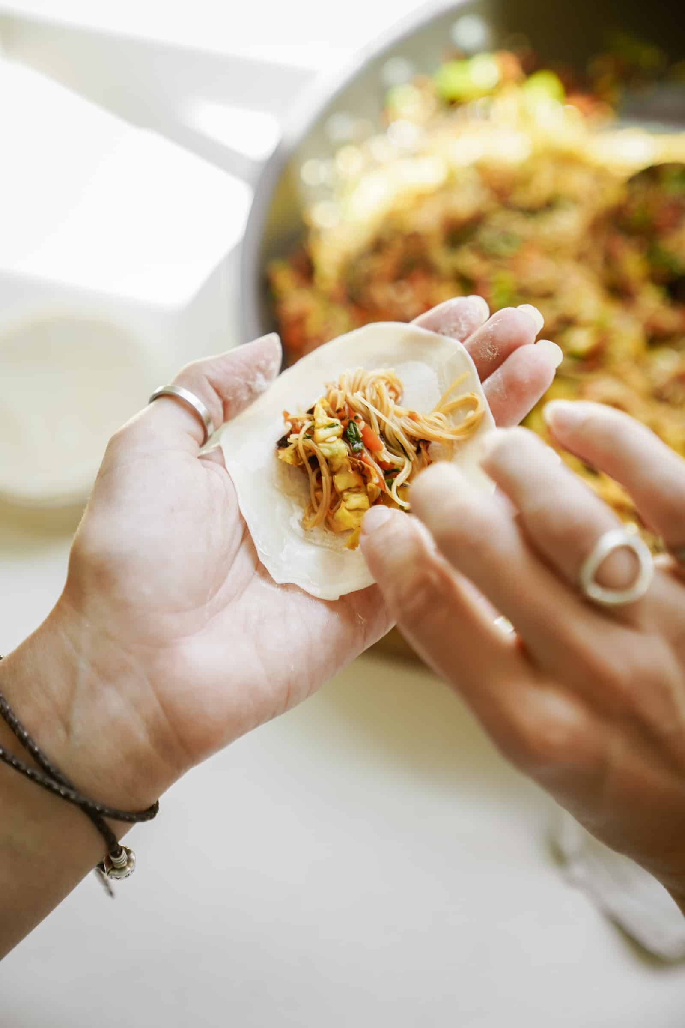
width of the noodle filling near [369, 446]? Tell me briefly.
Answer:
The noodle filling near [369, 446]: about 49 mm.
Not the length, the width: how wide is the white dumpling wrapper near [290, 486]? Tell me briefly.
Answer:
Close to 85 mm.
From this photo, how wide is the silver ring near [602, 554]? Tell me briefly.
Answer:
About 18 mm across.
